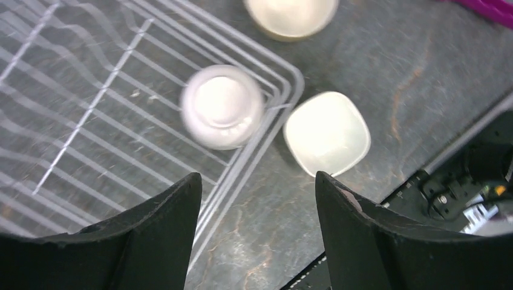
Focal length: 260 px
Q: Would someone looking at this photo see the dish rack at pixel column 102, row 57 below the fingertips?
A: No
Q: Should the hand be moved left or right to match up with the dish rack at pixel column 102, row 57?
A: left
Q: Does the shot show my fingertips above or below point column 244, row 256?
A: Above
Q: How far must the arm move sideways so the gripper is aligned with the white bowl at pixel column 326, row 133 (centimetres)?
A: 9.1 right
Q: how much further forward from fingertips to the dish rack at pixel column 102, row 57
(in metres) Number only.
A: 0.243
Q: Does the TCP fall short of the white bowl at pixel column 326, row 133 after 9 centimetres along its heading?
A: Yes
